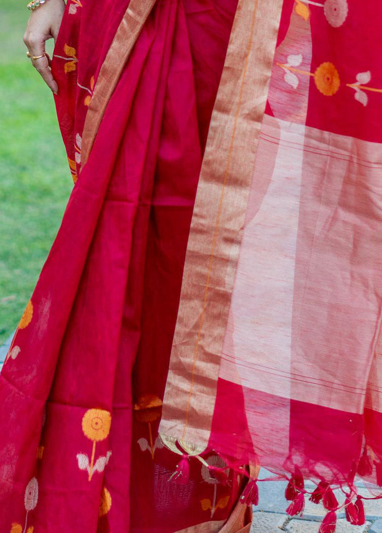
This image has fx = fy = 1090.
Calculate the distance from the knotted tassel @ [182, 471] to the pink tassel @ [294, 485].
=> 0.5 feet.
Along the viewing direction, how far away is the knotted tassel @ [182, 471]?
=> 5.2 feet.
